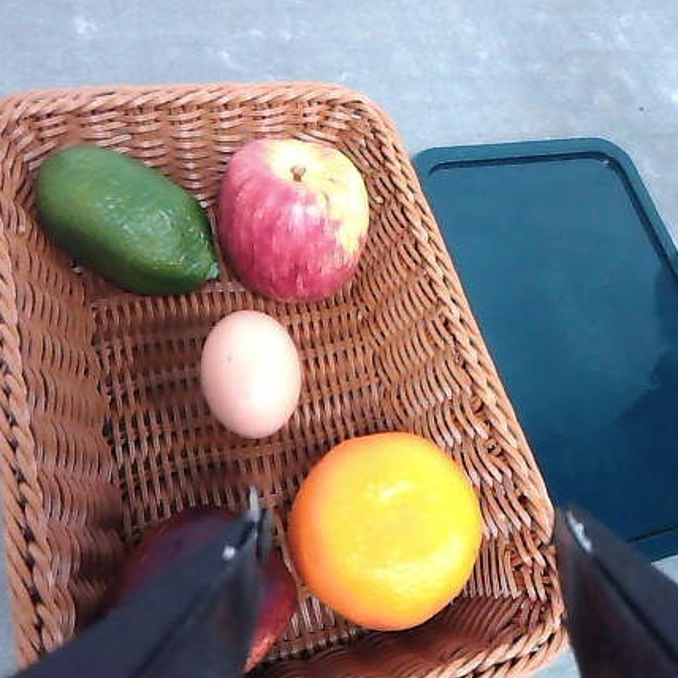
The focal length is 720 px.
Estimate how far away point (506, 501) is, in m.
0.307
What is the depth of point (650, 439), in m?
0.401
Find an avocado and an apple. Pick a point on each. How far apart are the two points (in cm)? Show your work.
Avocado: pixel (124, 219), depth ≈ 31.2 cm
Apple: pixel (293, 203), depth ≈ 31.4 cm
Difference in the image plane ≈ 7.3 cm
Depth difference = 31.4 − 31.2 = 0.2 cm
Straight-line distance = √(difference in the image plane² + depth difference²) = √(7.3² + 0.2²) = 7.3 cm
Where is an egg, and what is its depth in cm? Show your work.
Position in the image: (251, 373)
Edges: (250, 311), (250, 438)
Apparent span = 438 − 311 = 127 px
Real span ≈ 5.7 cm
Distance = focal length × real span / apparent span = 720 × 5.7 / 127 = 32.3 cm
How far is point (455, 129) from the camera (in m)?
0.477
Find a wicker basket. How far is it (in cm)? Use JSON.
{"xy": [110, 444], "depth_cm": 31.8}
